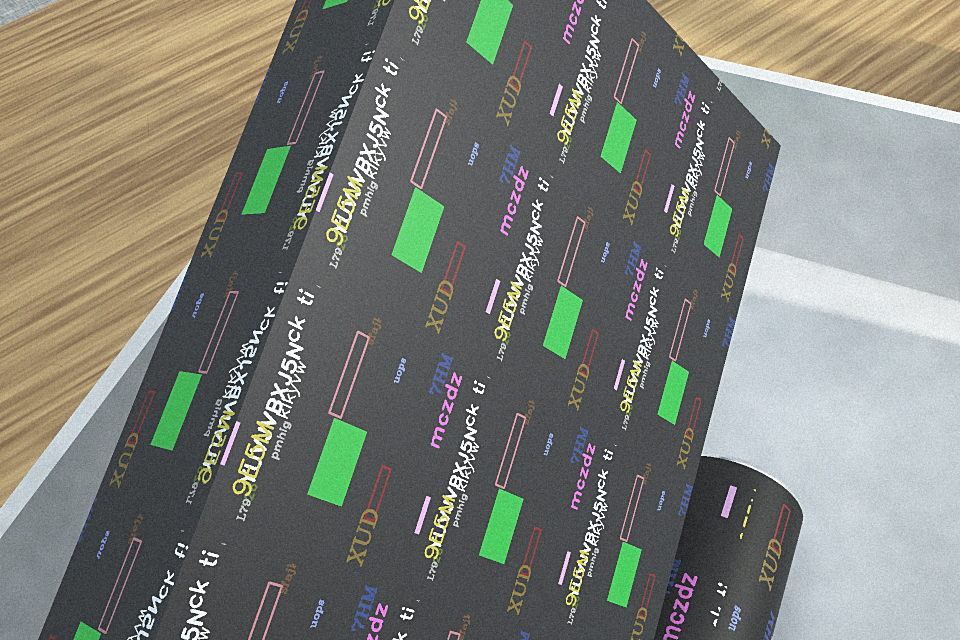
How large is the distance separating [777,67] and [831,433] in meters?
0.287

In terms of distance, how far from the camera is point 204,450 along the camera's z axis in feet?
0.798

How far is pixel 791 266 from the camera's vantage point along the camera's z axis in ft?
1.893

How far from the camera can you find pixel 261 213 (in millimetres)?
270

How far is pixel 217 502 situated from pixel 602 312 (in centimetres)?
14.6

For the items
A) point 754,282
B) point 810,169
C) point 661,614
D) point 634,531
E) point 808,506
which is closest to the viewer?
point 634,531

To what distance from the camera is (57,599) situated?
0.262 m

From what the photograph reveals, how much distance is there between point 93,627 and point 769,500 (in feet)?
0.912

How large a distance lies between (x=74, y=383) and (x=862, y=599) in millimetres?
417

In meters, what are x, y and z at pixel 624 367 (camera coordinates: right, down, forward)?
(0.048, 0.016, 0.342)

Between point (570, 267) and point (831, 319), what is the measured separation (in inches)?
11.19

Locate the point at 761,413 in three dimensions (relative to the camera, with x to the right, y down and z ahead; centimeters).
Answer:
(14.4, 4.8, 52.0)

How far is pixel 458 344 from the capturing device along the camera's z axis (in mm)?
288

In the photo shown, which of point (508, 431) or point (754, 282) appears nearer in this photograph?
point (508, 431)

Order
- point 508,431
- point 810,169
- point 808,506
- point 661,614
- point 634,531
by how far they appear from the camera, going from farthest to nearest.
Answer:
point 810,169, point 808,506, point 661,614, point 634,531, point 508,431

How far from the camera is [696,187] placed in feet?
1.205

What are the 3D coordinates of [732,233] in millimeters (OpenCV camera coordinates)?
(95, -33, 385)

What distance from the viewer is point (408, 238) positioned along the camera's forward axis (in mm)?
274

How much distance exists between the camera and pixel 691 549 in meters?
0.409

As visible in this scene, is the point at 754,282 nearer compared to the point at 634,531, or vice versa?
the point at 634,531

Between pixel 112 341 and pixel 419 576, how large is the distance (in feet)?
1.166

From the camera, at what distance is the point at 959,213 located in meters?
0.512

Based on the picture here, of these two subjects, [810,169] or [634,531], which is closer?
[634,531]
